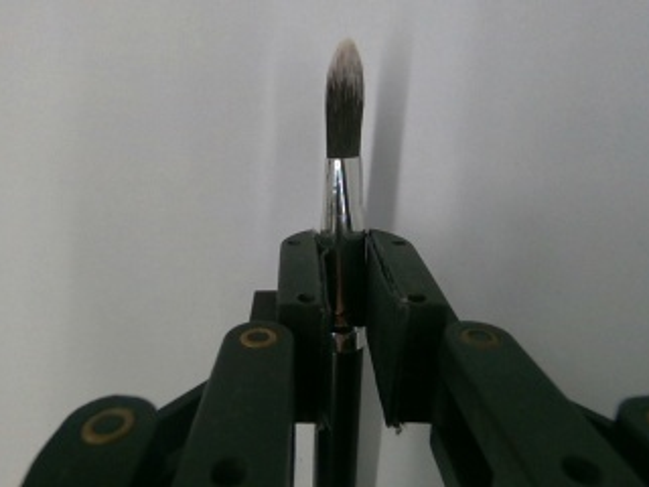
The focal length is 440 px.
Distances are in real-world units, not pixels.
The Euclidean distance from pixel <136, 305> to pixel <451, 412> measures 4.7 inches.
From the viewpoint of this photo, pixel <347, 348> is 3.7 inches away.
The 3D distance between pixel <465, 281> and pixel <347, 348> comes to 1.8 inches.
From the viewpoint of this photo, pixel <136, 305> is 6.0 inches away.
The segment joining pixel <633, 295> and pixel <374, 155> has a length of 3.0 inches.
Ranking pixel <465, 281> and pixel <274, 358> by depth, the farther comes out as pixel <465, 281>.
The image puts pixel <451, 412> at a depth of 2.8 inches.
